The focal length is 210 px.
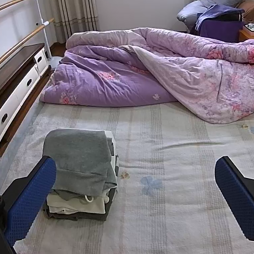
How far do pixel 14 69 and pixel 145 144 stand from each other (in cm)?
176.0

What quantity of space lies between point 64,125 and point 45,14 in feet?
8.711

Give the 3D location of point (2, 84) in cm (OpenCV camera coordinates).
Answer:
(-121.3, -37.5, 167.9)

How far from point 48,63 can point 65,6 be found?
108.6cm

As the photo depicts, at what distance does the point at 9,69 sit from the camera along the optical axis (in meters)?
1.907

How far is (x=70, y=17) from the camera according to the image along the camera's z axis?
2.947 m

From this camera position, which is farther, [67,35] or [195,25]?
[67,35]

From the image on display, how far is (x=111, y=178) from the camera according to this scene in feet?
2.112

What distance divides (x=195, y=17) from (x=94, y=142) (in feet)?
7.649

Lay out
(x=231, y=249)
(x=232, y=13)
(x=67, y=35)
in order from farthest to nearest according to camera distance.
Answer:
(x=67, y=35) → (x=232, y=13) → (x=231, y=249)

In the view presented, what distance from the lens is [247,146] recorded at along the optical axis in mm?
817

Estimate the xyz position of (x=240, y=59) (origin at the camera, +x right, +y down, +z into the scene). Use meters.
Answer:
(0.670, -0.380, 1.022)

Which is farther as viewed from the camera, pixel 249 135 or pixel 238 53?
pixel 238 53

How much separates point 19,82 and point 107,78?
126.4 cm

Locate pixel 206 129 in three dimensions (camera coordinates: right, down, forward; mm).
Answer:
(380, 17, 930)

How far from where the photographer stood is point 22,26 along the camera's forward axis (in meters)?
2.260

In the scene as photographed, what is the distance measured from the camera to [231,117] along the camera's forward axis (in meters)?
0.927

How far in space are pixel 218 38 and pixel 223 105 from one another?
5.035 feet

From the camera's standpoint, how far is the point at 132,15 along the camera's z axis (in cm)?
295.9

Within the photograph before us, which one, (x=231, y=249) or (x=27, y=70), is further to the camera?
(x=27, y=70)

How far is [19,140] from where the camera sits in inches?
37.89

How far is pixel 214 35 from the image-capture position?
6.673ft

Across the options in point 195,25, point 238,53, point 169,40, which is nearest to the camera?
point 238,53
